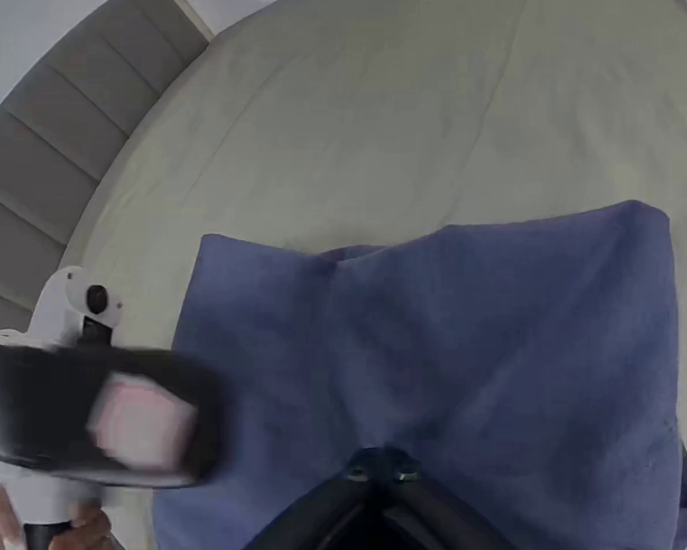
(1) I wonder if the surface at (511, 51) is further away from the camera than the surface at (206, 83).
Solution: No
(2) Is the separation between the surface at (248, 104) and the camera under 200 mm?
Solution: No
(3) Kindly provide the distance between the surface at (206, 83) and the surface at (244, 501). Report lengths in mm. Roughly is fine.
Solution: 625 mm
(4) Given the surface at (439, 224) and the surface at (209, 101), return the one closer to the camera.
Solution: The surface at (439, 224)
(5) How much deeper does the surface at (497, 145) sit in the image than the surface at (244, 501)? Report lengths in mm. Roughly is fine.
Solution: 37 mm
